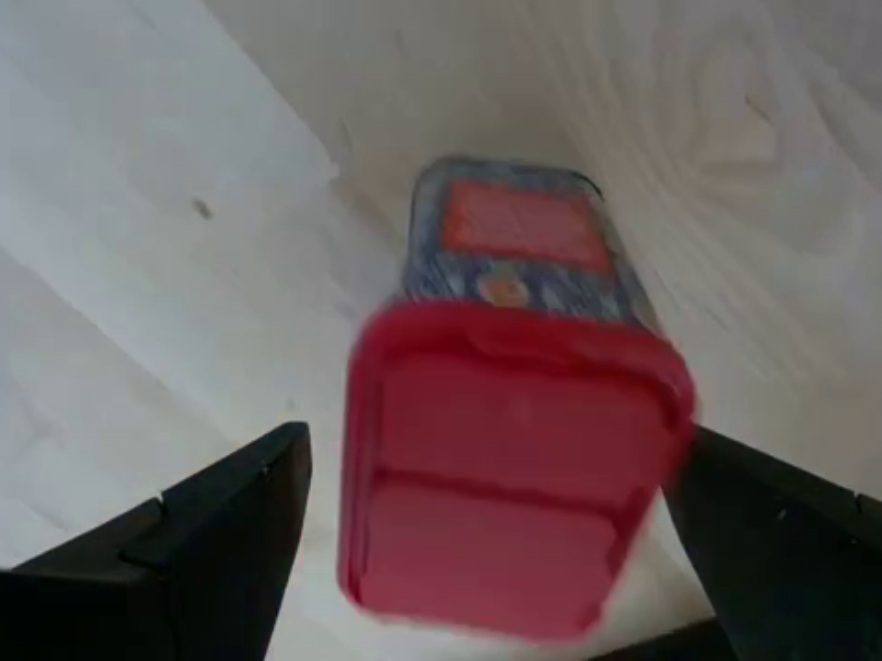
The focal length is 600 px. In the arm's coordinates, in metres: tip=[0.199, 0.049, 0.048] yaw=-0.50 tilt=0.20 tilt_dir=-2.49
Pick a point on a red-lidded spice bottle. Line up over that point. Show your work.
Red-lidded spice bottle: pixel (511, 458)
Where the gripper would land: (480, 440)
Offset right in the picture: about 0.004 m
Offset up in the picture: about 0.014 m, after correcting for the viewing angle (in raw pixels, the point is below the landing spot)
Picture right, in the arm's axes = (cos(yaw), sin(yaw)) = (cos(-0.50), sin(-0.50)) = (0.878, -0.479)
Picture up, in the arm's axes = (-sin(yaw), cos(yaw)) = (0.479, 0.878)
Move = offset right * picture right + offset up * picture up = 0.004 * (0.878, -0.479) + 0.014 * (0.479, 0.878) = (0.010, 0.010) m
Target = tip + move = (0.199, 0.049) + (0.010, 0.010) = (0.209, 0.059) m
Distance to move = sqrt(0.010^2 + 0.010^2) = 0.014 m
Lined up to begin with (within 0.02 m)? 0.014 < 0.02, so yes
